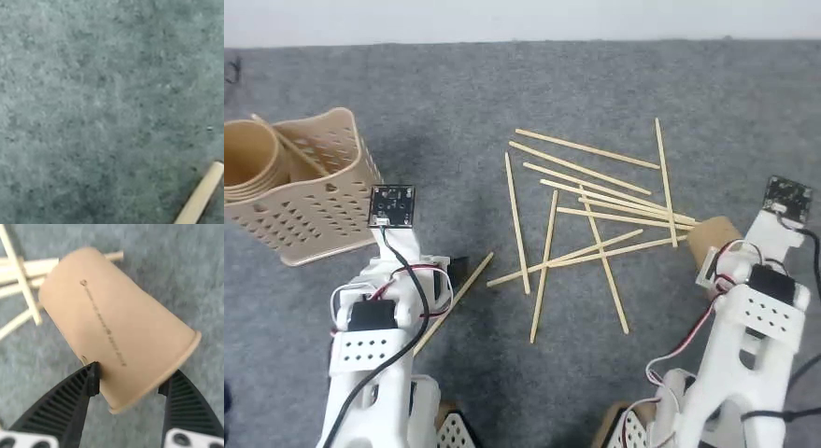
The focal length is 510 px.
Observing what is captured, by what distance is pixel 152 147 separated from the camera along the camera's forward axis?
0.166 m

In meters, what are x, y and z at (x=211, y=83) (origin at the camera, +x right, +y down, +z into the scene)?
(0.031, -0.009, 0.173)

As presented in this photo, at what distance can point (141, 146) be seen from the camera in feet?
0.542

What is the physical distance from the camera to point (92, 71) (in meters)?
0.168

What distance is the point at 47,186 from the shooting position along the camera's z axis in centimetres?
15.8

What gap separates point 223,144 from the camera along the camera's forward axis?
169mm

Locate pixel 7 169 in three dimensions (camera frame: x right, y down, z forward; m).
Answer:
(-0.032, 0.018, 0.157)

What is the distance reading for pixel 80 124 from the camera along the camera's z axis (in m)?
0.164

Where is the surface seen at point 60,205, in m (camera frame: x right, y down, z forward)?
(-0.016, 0.029, 0.157)

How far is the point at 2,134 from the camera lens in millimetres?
160

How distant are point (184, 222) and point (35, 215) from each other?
0.149ft

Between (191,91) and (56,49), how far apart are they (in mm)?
45

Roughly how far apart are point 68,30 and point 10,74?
0.024 m

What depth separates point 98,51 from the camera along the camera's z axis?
17.0cm

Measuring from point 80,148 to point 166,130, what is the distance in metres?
0.028

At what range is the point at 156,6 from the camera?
0.176 metres

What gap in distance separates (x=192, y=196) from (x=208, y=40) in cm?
5.1
